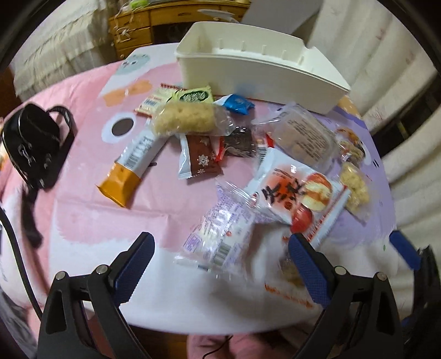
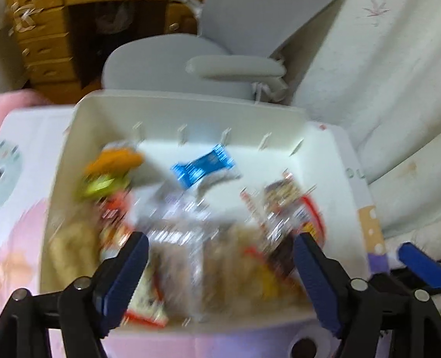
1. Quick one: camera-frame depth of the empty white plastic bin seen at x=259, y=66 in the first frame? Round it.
I'd say 8 in.
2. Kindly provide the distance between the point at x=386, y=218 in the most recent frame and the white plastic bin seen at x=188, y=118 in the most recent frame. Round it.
Just about 14 in.
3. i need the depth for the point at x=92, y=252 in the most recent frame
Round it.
The point at x=92, y=252 in the most recent frame sits about 7 in away.
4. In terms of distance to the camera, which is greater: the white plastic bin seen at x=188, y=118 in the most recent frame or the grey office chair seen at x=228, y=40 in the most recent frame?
The more distant is the grey office chair.
